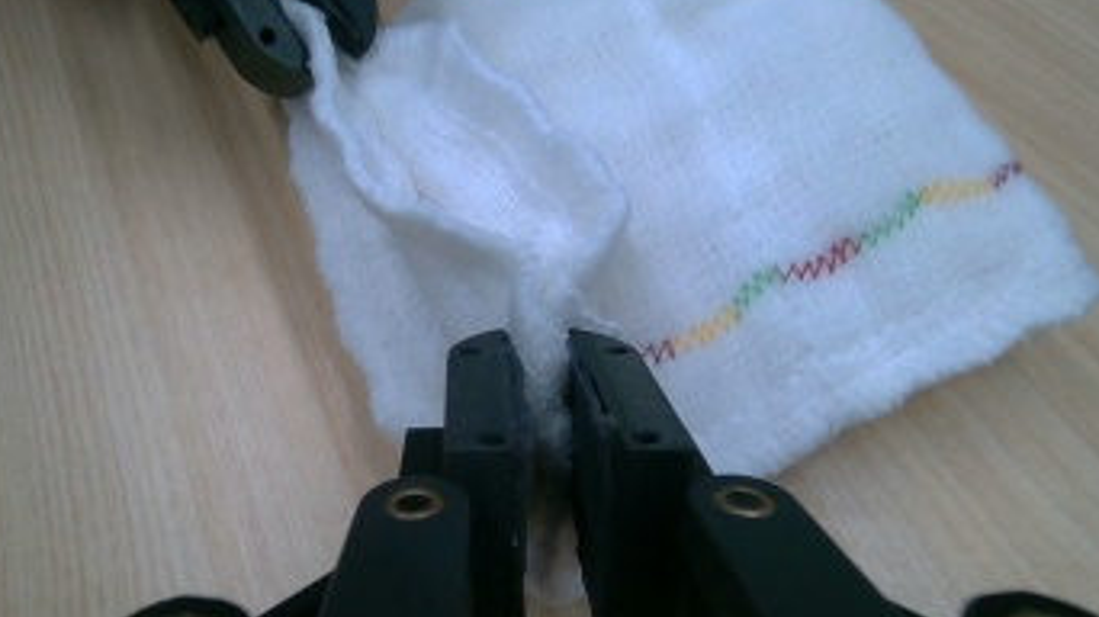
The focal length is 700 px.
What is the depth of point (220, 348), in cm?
14.3
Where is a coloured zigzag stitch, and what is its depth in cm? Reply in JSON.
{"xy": [830, 258], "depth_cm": 13.0}
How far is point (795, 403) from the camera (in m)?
0.109
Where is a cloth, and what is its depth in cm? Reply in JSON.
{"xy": [766, 133], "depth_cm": 11.7}
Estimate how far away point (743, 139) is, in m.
0.116
